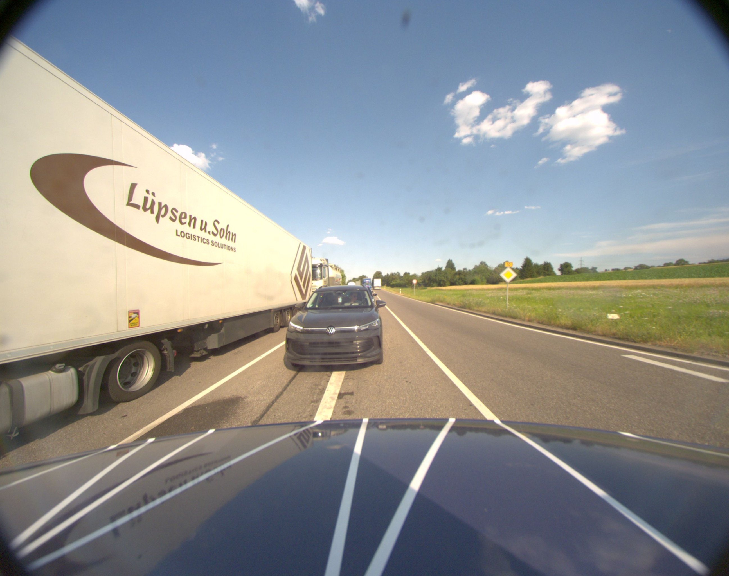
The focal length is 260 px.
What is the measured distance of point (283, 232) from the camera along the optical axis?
9970mm

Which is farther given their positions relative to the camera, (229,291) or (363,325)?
(229,291)

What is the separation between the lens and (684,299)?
11.8 metres

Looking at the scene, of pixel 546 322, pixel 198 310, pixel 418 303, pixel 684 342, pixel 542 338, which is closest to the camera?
pixel 198 310

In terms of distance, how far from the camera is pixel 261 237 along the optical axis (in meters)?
8.05

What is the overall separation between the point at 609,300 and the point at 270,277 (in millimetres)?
17883

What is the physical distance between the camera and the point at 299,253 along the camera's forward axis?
40.1 ft

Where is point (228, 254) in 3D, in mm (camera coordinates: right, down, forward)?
(-3238, -863, 6028)

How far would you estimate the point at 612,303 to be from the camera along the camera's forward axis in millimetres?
13838

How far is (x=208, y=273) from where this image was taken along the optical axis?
17.6 ft

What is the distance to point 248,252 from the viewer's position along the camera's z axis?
713 cm

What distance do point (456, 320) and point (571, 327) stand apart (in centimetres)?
435

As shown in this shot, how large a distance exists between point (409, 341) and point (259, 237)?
557 centimetres

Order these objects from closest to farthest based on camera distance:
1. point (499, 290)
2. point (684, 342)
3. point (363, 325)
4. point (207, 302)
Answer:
point (363, 325) → point (207, 302) → point (684, 342) → point (499, 290)

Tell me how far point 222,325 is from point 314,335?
9.03 ft

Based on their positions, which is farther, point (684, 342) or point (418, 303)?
point (418, 303)

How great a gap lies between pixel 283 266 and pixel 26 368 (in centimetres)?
775

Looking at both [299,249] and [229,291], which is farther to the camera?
[299,249]

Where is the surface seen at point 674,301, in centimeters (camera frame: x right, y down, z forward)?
(1401, 51, 1164)

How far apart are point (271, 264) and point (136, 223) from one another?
5.07 meters

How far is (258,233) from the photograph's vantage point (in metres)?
7.72

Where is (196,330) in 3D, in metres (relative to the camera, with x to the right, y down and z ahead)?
(-3.28, 0.76, 4.96)

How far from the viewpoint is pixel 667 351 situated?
5.63 meters
